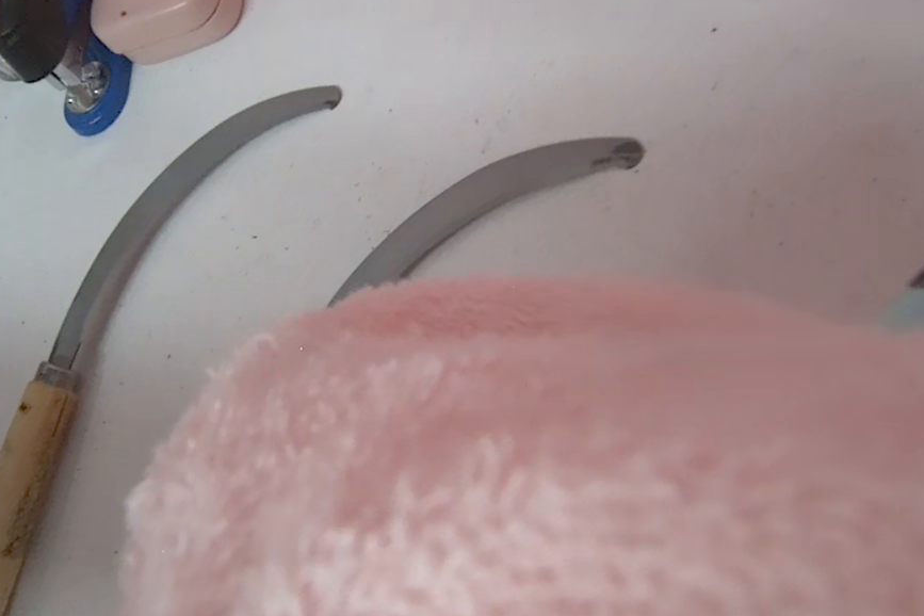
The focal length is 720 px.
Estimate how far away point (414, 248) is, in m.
0.26
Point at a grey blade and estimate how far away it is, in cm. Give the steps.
Pixel: (561, 162)
Opposite edges: (365, 259), (619, 137)
Apparent size = sqrt((619 - 365)**2 + (259 - 137)**2) = 282 px
Actual size ~ 9.7 cm
Distance = focal length * actual size / apparent size = 720 * 9.7 / 282 = 24.8 cm
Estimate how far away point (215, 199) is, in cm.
31.2
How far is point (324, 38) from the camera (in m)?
0.31
